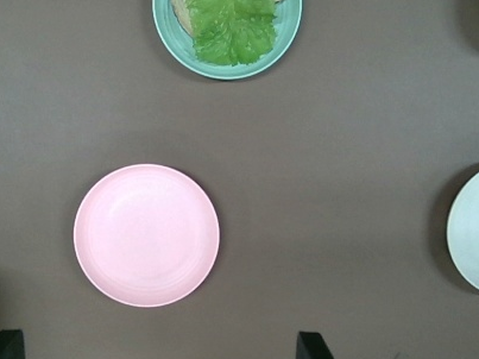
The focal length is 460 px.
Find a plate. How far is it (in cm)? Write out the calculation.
Pixel: (146, 228)
Edges: (74, 235), (218, 235)
Size in the image = 218 − 74 = 144 px
Actual size ≈ 19.8 cm
Distance from the camera = focal length × actual size ÷ size in the image = 460 × 19.8 ÷ 144 = 63.2 cm
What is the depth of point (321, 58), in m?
0.644
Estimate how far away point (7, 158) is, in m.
0.644
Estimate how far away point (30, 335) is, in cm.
66.3
